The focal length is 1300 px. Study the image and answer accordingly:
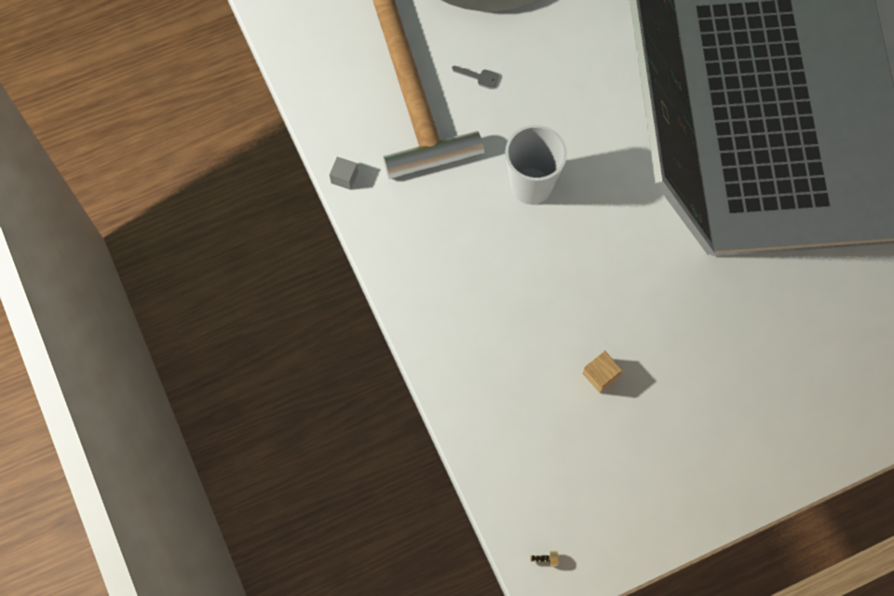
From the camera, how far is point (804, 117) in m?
1.466

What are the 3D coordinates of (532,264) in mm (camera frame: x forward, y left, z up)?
(1421, -93, 36)

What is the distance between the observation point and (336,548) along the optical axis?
6.310ft

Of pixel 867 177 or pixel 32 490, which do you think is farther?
pixel 32 490

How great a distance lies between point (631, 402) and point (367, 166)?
1.293 ft

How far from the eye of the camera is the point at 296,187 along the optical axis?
83.45 inches

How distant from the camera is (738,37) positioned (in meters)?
1.501

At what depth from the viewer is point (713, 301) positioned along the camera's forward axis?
1.407 metres

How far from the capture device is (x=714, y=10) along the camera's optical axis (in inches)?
59.57

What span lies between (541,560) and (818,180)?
522 mm

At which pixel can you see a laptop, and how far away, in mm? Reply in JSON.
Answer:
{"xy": [770, 120], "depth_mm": 1465}

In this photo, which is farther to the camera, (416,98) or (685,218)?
(416,98)

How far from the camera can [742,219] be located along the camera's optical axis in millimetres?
1426

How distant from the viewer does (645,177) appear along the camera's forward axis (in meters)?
1.456

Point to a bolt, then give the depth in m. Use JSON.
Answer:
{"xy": [547, 558], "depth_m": 1.304}

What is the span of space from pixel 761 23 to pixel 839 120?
14.7 centimetres

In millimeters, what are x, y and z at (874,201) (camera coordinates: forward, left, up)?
(1433, -470, 106)

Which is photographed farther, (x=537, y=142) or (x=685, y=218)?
(x=537, y=142)

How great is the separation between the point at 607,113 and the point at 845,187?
0.275 metres
